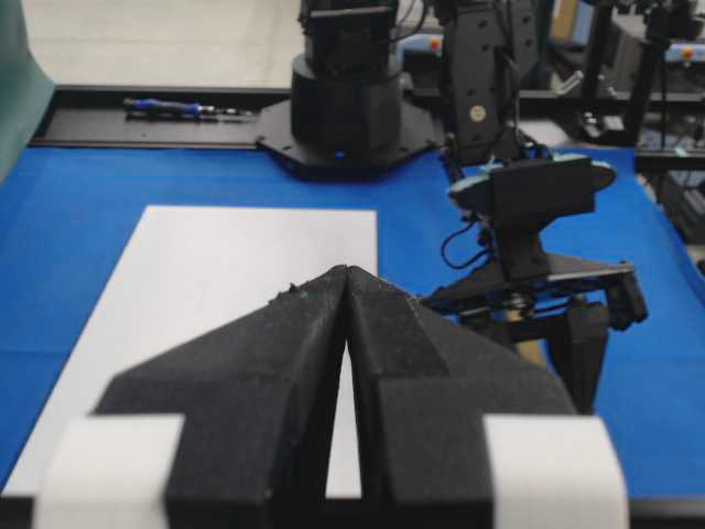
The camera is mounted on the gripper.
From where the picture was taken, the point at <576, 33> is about 145.8 inches away.
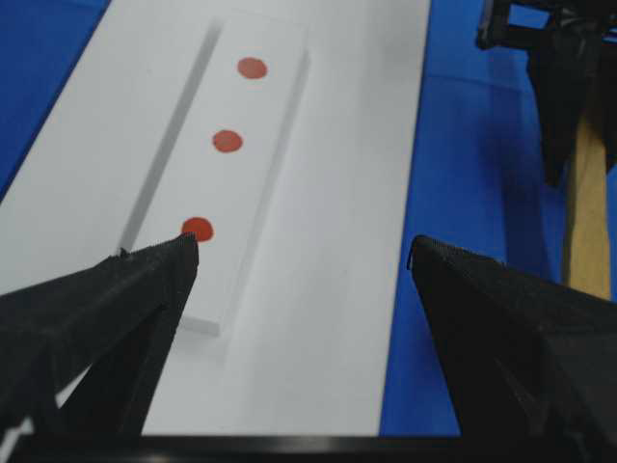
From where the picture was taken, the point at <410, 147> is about 15.8 inches away.
